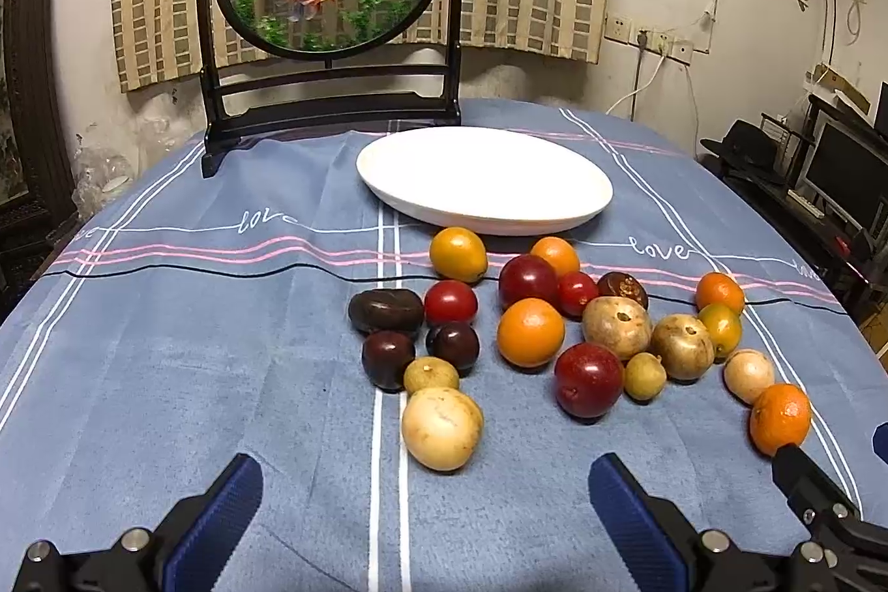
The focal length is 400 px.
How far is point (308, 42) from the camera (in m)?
0.409
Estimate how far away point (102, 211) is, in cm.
35.1
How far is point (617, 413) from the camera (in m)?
0.205
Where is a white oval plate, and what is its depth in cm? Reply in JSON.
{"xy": [480, 178], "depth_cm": 40.5}
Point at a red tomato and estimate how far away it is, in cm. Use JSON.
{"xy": [450, 300], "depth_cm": 23.6}
